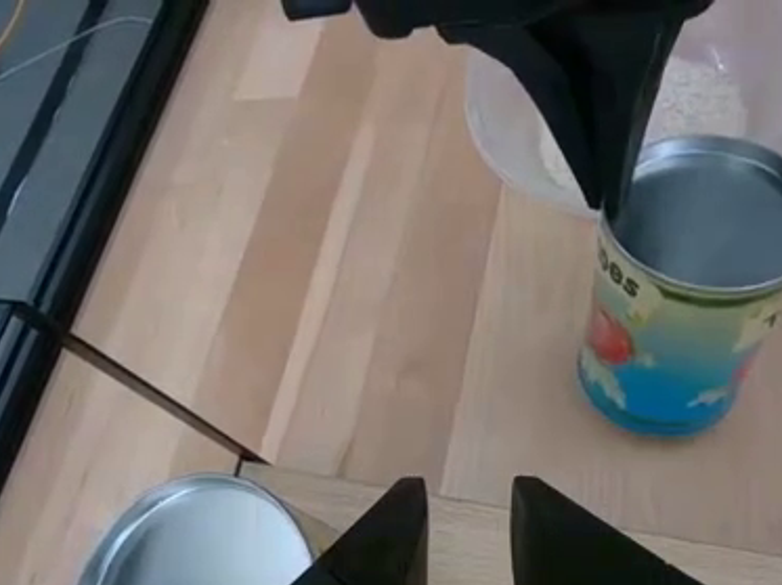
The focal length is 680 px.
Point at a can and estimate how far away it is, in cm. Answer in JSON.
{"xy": [711, 237], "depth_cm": 21.8}
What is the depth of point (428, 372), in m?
0.333
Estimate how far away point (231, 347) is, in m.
0.369
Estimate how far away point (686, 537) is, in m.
0.274
